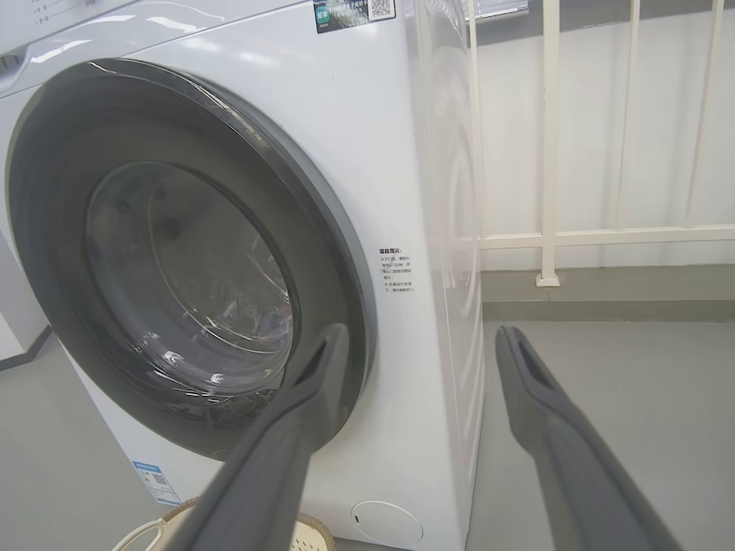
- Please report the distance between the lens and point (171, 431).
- ~0.548m
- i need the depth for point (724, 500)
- ~0.504m
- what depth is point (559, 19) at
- ~1.028m
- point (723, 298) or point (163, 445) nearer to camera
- point (163, 445)
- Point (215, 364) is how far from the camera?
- ~0.564m
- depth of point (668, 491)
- ~0.543m
